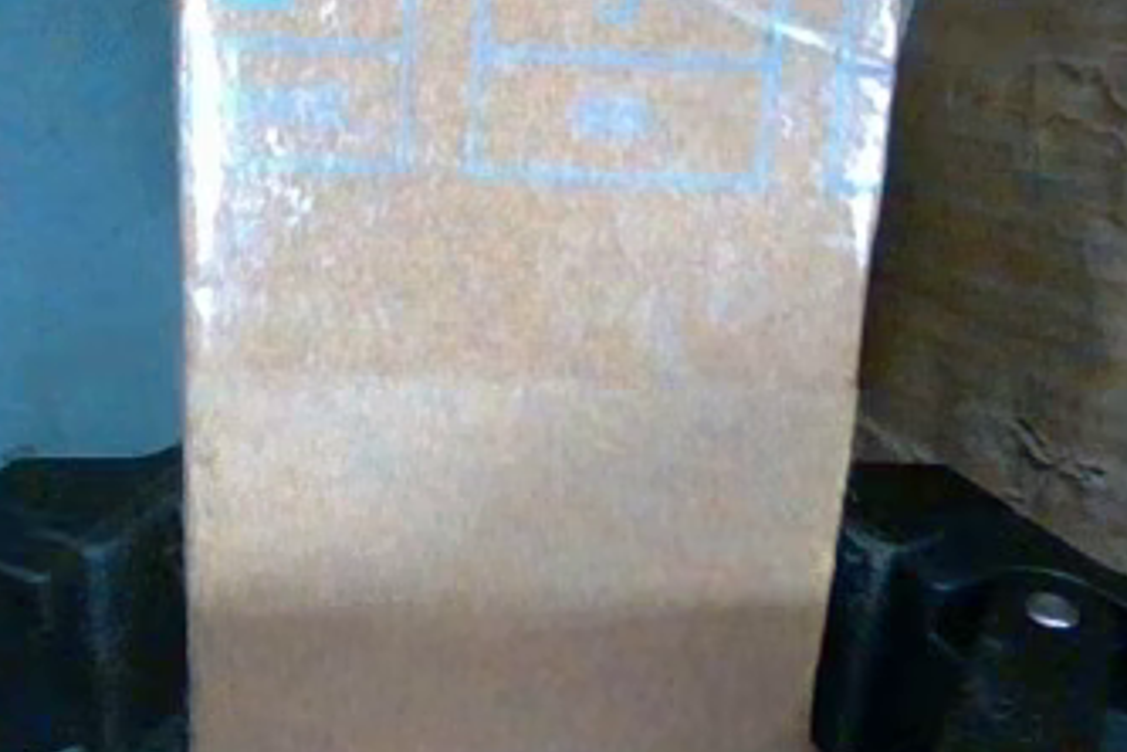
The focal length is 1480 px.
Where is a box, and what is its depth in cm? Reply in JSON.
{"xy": [536, 374], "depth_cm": 11.8}
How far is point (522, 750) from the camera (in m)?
0.124
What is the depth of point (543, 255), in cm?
11.5
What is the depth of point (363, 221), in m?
0.114
